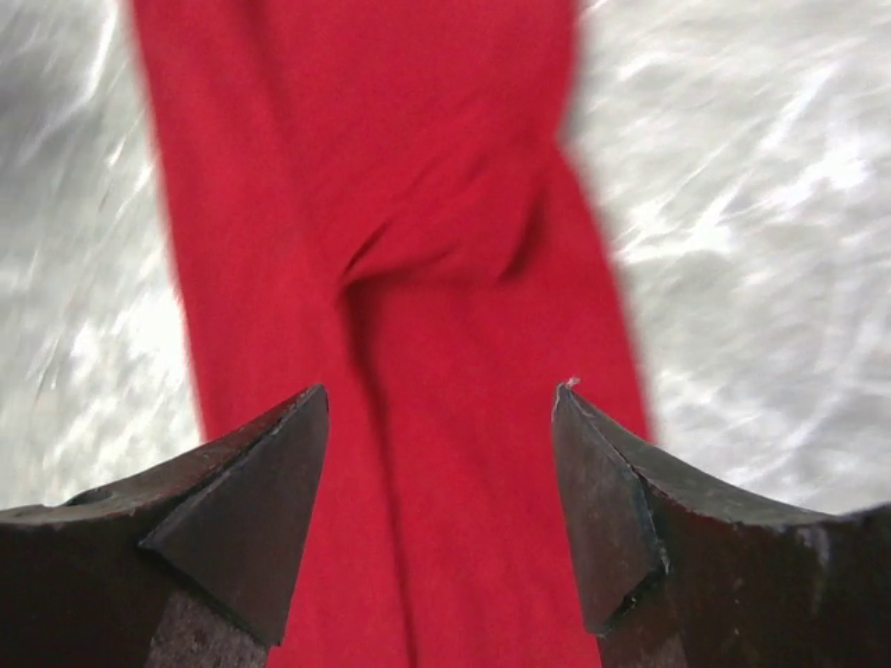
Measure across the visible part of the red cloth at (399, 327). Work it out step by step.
Real span ≈ 25.6 cm
Edge pixels: (193, 362), (615, 291)
Span in the image = √((615 - 193)² + (362 - 291)²) = 428 px
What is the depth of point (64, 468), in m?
0.373
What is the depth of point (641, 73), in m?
0.281
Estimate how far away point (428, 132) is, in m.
0.299
